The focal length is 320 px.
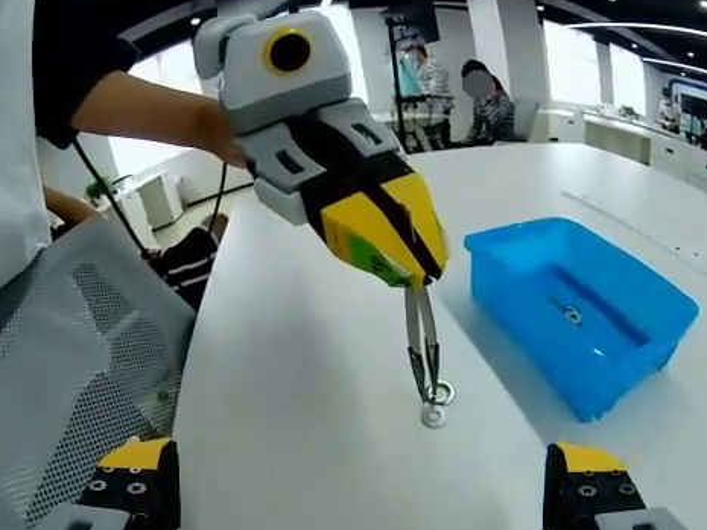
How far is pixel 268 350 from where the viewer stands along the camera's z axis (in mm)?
247

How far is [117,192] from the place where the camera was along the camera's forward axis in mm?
3160

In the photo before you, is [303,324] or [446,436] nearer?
[446,436]

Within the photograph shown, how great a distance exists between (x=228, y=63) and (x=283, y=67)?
1.18 inches

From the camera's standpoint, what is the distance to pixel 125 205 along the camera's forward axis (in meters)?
2.621

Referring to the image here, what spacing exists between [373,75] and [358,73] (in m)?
0.203

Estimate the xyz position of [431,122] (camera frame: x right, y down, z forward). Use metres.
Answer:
(0.563, -1.084, 2.195)

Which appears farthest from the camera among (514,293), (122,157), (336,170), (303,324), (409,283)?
(122,157)

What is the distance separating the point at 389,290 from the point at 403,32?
80.06 inches

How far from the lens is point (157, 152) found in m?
3.739

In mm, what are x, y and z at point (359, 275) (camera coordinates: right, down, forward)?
(6, 11, 322)

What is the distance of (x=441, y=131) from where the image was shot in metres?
2.277

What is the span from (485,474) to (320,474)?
0.089 meters

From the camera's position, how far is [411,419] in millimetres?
170

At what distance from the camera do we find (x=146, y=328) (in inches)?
10.31

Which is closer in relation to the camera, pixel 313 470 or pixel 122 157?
pixel 313 470

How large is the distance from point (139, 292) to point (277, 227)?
261 millimetres

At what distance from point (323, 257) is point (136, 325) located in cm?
22.0

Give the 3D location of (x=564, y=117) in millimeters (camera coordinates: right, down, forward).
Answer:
(2094, -1578, 2498)

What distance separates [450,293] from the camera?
0.271 meters

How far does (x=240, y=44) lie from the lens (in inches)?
5.17

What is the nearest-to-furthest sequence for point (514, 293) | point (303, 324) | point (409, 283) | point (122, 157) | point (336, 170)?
1. point (409, 283)
2. point (336, 170)
3. point (514, 293)
4. point (303, 324)
5. point (122, 157)

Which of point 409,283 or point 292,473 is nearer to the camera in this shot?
point 409,283
